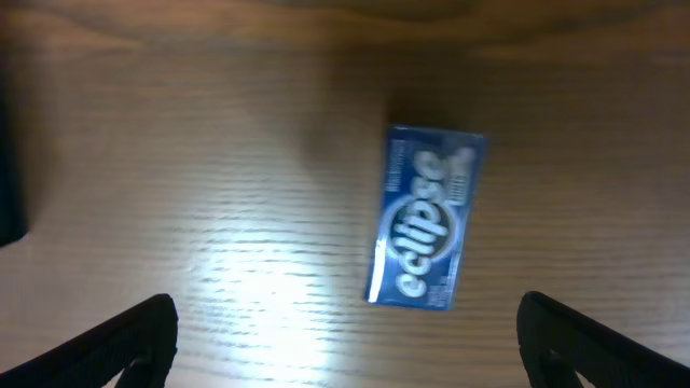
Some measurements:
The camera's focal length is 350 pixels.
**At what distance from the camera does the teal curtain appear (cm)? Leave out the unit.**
Teal curtain not visible.

**Taking 22cm as the threshold, is the spot at x=466, y=248 beyond it from the camera?**
No.

**Camera distance of the blue Eclipse pack (cm)? Leave out the unit.**
13.9

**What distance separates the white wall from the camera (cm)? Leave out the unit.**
Not in the image.

**the depth at the spot at x=61, y=67 (cm)? Leave out the unit.**
15.2

